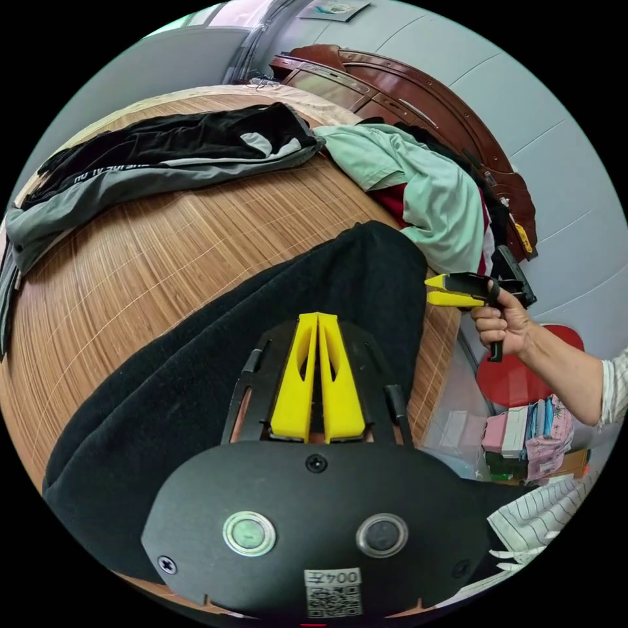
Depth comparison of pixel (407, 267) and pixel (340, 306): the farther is pixel (407, 267).
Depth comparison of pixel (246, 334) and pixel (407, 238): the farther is pixel (407, 238).
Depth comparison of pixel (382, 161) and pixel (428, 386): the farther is pixel (382, 161).
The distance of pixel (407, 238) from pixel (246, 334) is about 37.3 centimeters.
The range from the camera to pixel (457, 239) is 39.0 centimeters.
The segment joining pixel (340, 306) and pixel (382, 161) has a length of 45.8 centimeters.
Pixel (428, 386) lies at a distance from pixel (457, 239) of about 39.7 centimeters.
